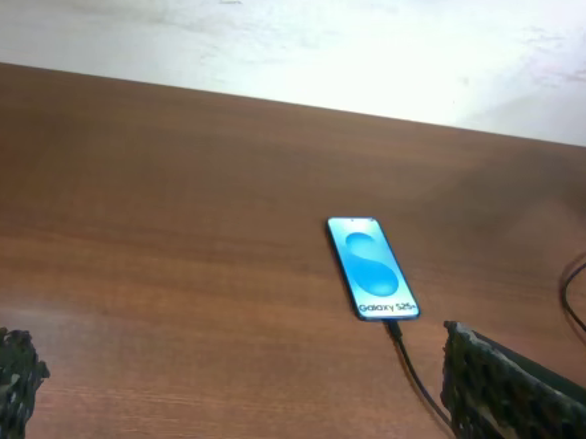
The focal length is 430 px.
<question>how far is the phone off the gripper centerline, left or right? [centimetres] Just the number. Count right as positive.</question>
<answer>16.0</answer>
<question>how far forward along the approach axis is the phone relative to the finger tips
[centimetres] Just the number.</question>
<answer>32.7</answer>
